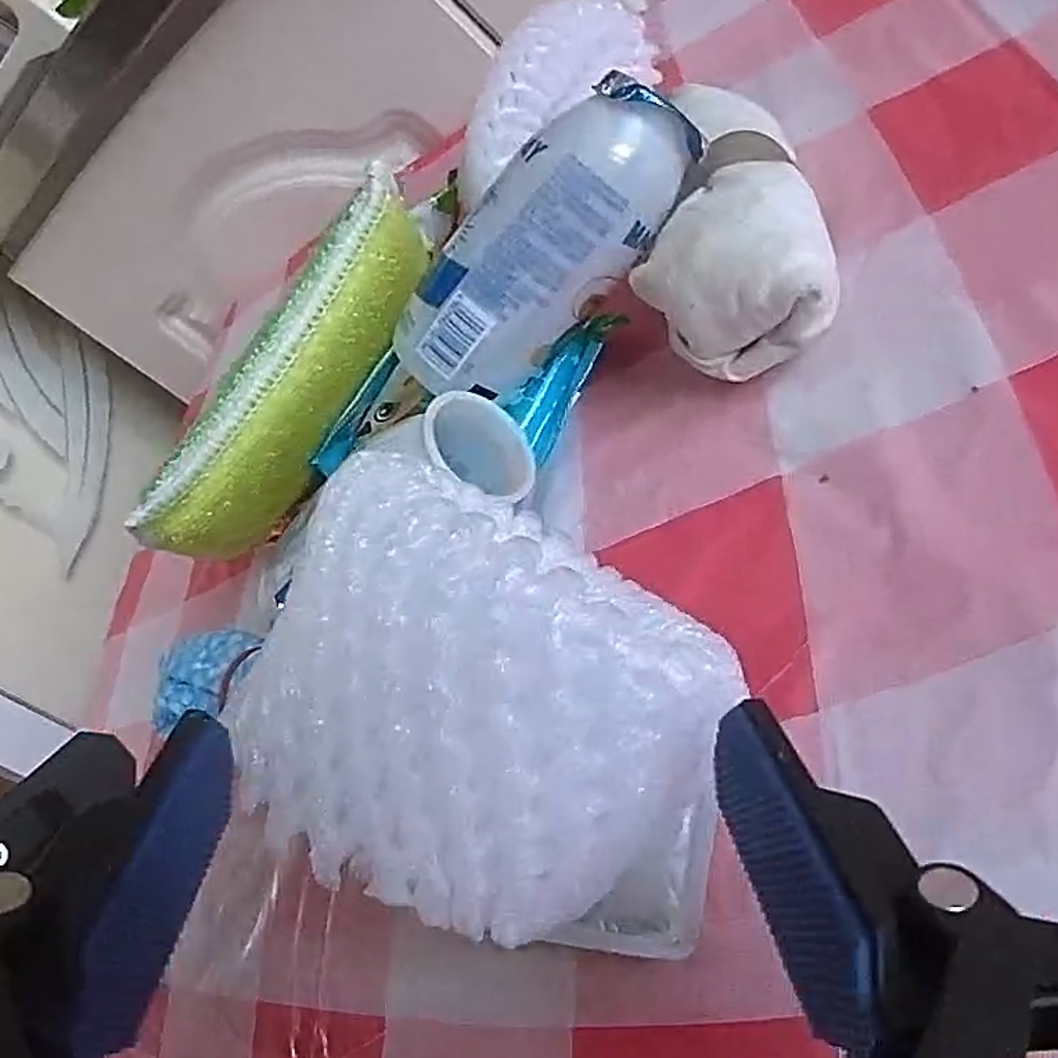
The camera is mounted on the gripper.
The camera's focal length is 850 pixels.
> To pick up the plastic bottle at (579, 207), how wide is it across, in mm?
38 millimeters
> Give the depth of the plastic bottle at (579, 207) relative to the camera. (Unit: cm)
19.1 centimeters
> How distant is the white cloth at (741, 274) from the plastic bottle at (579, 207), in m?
0.042 meters
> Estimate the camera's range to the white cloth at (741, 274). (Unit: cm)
17.6 centimeters
